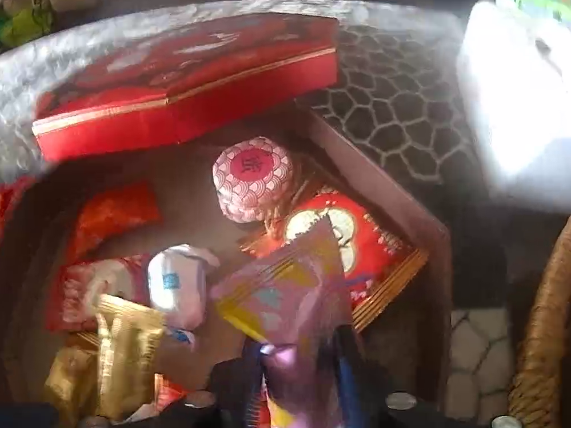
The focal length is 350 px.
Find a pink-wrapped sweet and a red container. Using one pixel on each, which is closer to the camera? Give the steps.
Pink-wrapped sweet: pixel (253, 173), depth ≈ 18.6 cm
Red container: pixel (174, 86), depth ≈ 15.4 cm
Compare the depths: 15.4 < 18.6
Closer to the camera: red container
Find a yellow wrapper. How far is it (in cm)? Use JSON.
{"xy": [132, 328], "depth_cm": 16.3}
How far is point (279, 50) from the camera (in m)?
0.180
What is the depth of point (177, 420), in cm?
6.9
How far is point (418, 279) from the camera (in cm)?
16.9
